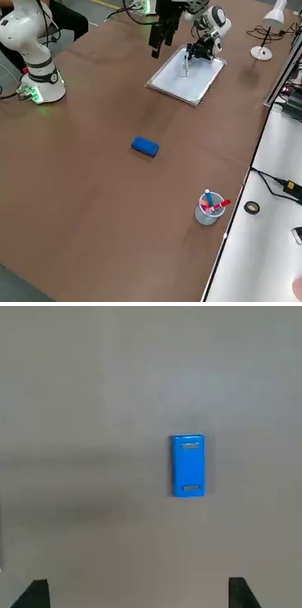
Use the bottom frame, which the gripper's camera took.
the eraser at (x=188, y=466) camera range: 522 millimeters.
fingertip aim correction toward the eraser at (x=188, y=466): 58 millimeters right, then 23 millimeters up.
